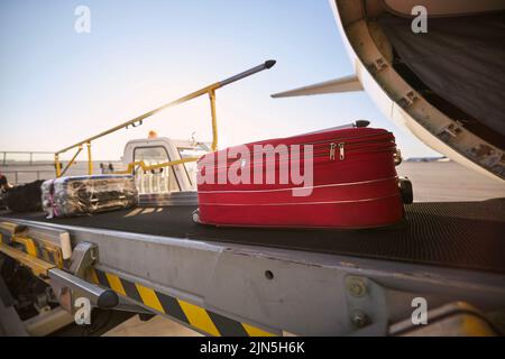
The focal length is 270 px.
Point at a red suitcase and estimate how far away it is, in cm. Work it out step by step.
Pixel: (322, 199)
Endpoints: (199, 190), (396, 174)
Size in pixels = √((396 - 199)² + (190 - 174)²) = 198 px
Physical size ≈ 62.3 cm
Depth = focal length × physical size / size in pixels = 270 × 62.3 / 198 = 85.0 cm
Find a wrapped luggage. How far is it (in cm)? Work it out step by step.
Pixel: (88, 194)
Endpoints: (42, 199), (136, 190)
Size in pixels = √((136 - 42)² + (199 - 190)²) = 94 px
Physical size ≈ 57.6 cm
Depth = focal length × physical size / size in pixels = 270 × 57.6 / 94 = 165.4 cm
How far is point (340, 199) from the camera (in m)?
0.844
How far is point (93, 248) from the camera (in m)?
1.050
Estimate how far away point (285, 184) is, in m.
0.892
